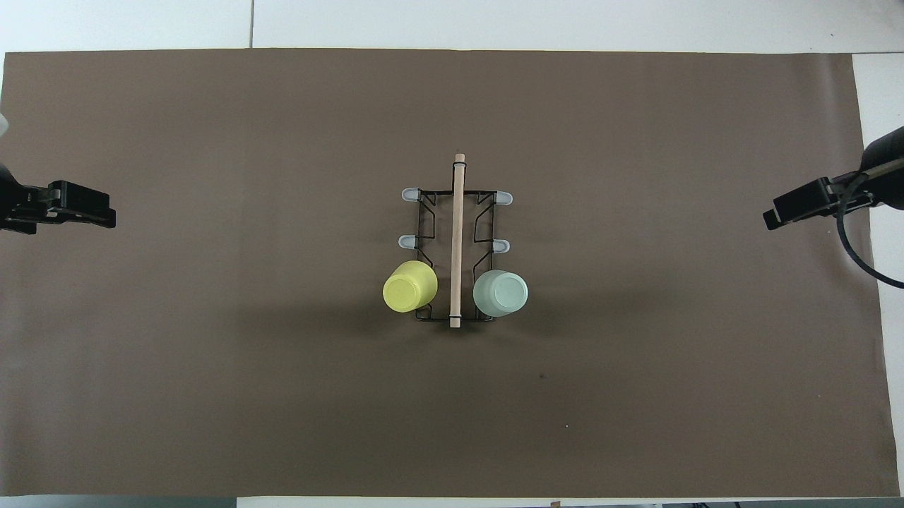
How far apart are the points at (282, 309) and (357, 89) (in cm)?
42.2
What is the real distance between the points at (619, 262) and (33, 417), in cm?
103.9
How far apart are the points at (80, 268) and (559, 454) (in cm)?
89.5
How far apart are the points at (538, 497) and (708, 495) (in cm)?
28.6
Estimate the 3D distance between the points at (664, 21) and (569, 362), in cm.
65.9
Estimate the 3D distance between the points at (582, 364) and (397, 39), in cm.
68.1
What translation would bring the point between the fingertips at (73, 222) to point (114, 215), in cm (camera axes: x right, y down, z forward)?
5.4, -0.7, -1.0
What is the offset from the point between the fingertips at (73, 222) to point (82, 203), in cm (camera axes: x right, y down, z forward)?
7.0, -1.4, -7.7
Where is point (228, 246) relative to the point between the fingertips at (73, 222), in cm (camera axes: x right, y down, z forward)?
3.9, 2.3, 30.0
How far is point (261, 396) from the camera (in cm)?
82.5
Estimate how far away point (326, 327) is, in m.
0.84
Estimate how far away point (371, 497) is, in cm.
81.3
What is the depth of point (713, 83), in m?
0.89
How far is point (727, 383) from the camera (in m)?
0.83
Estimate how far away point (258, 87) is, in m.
0.89
